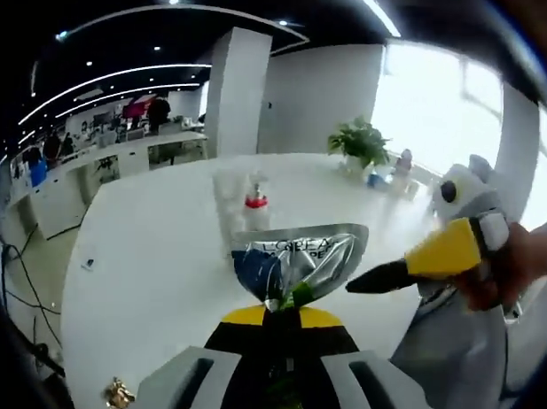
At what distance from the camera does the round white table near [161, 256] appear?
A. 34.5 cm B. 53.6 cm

A.

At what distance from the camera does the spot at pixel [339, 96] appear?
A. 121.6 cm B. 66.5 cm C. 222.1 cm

C.

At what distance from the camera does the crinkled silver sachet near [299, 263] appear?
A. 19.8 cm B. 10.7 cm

B.

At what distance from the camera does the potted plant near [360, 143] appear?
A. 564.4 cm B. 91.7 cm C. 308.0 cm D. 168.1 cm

B.

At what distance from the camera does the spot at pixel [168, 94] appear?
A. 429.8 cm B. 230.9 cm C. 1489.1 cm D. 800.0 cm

A.

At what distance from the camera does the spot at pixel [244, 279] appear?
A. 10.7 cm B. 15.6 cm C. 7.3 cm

A.

